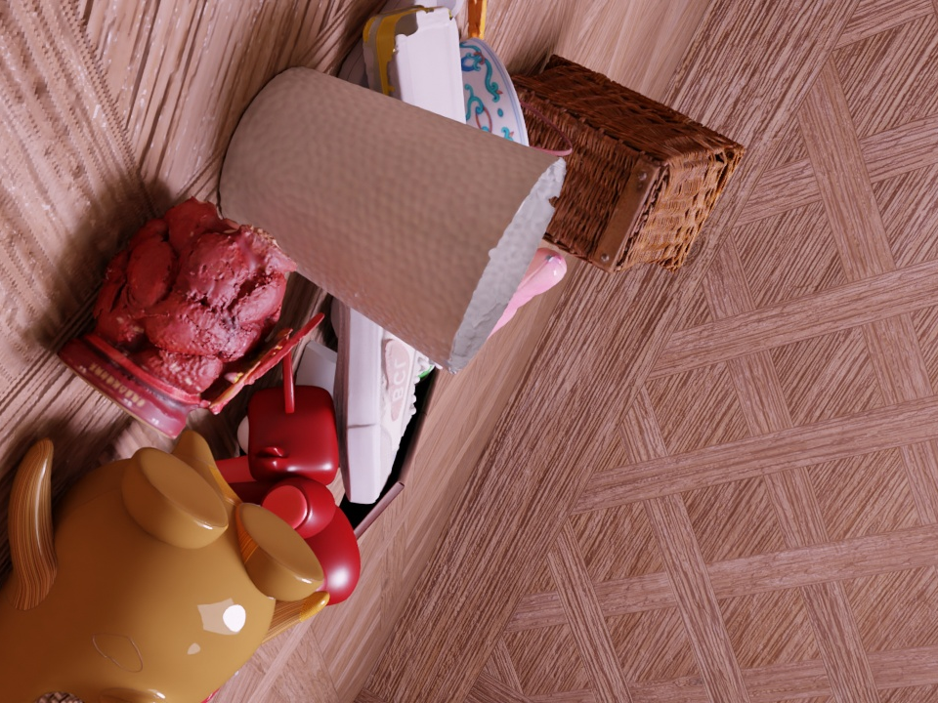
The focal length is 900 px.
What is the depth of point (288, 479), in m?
0.615
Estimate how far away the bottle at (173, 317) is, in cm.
44.8
